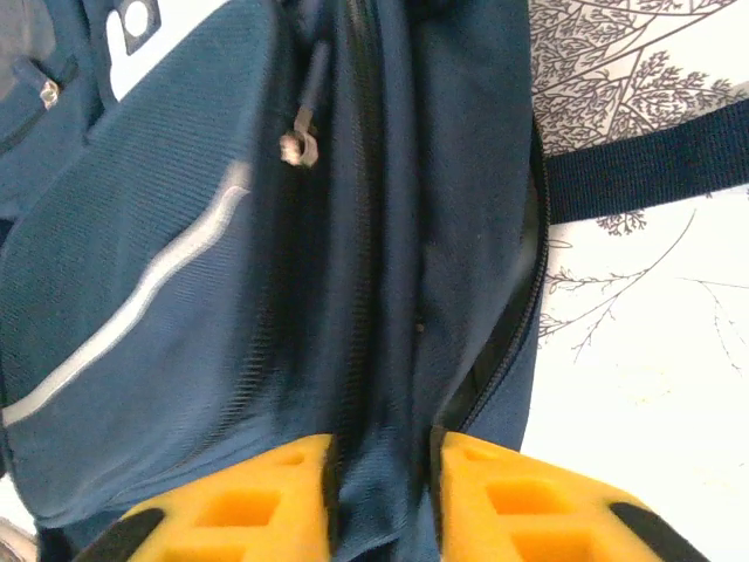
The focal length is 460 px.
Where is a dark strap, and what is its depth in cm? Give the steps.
Location: (655, 164)
Edges: (643, 136), (661, 204)
Size in the image = sqrt((661 - 643)**2 + (204 - 136)**2) = 70 px
Physical size ~ 2.3 cm
Depth = focal length * physical size / size in the image = 460 * 2.3 / 70 = 15.1 cm
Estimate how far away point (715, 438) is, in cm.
14.2
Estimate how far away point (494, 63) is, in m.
0.119
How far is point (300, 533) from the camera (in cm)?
6.0
